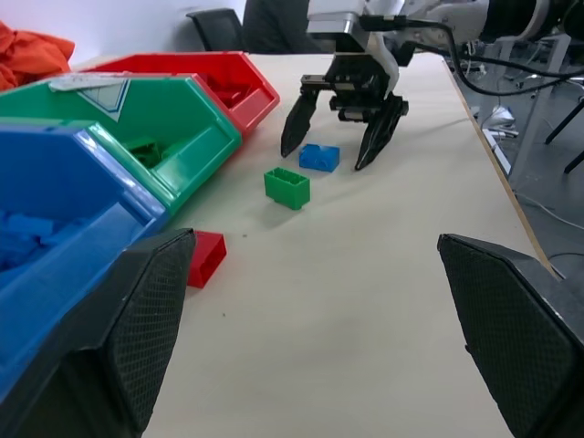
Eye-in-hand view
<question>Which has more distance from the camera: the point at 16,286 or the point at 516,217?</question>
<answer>the point at 516,217</answer>
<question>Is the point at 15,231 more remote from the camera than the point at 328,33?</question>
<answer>no</answer>
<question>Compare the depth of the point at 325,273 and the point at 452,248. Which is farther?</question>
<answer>the point at 325,273</answer>
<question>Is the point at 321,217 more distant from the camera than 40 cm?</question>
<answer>no</answer>
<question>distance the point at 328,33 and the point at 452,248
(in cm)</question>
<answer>23.8 cm</answer>
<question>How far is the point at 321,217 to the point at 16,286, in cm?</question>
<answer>17.6 cm</answer>
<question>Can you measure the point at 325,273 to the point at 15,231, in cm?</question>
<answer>18.7 cm</answer>
